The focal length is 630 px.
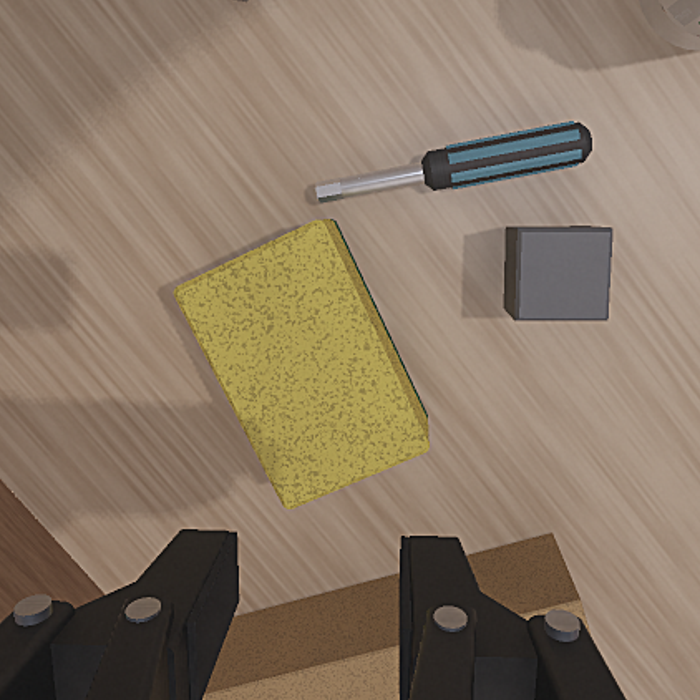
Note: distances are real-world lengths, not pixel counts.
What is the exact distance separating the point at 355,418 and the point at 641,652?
0.173 metres

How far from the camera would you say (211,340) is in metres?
0.229

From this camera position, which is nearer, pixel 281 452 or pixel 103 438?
pixel 281 452

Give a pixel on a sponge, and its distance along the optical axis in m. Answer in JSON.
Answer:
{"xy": [307, 364], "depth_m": 0.227}

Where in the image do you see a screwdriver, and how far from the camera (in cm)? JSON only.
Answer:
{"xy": [473, 163], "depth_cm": 22.6}

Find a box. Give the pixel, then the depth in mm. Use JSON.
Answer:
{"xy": [342, 680], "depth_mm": 240}

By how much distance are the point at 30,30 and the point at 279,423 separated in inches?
7.15

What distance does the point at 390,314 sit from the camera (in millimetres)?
257

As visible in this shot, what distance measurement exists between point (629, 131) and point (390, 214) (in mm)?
97

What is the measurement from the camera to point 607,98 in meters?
0.231

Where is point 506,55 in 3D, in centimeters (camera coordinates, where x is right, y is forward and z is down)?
(5.9, 23.1, -11.2)

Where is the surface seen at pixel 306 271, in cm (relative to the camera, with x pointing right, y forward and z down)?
(-1.5, 22.0, -2.8)

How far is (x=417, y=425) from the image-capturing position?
0.229 m

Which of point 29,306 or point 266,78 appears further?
point 29,306

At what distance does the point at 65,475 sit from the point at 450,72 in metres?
0.235

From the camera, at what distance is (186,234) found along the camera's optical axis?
25.9cm

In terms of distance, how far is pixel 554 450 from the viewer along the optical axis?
0.263m

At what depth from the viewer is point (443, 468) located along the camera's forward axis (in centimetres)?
26.9

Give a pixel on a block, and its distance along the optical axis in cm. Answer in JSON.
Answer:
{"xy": [558, 272], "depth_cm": 21.5}

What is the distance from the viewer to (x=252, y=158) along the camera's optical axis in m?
0.250
